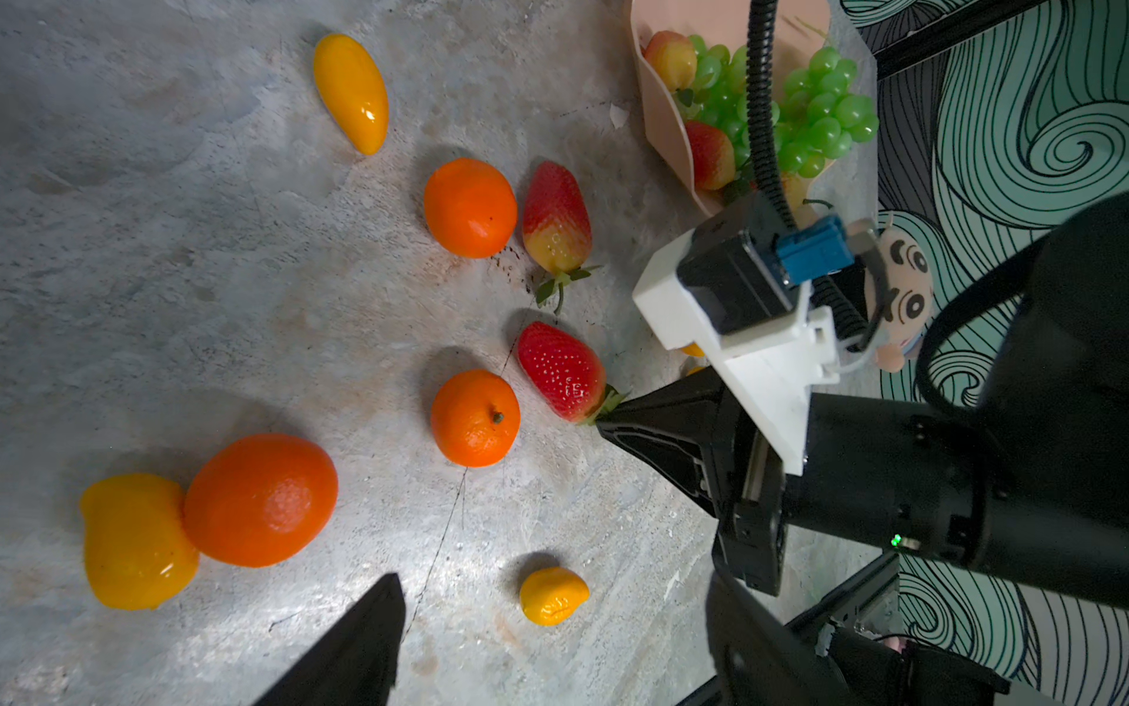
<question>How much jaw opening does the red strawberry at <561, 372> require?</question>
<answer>Approx. 1.4 inches.</answer>
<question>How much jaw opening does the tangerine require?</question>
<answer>Approx. 1.6 inches.</answer>
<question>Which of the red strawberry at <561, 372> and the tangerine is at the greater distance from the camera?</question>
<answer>The red strawberry.</answer>
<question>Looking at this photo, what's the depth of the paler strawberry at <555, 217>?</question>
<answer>Approx. 7.8 inches.</answer>
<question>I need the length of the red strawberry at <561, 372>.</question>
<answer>Approx. 2.4 inches.</answer>
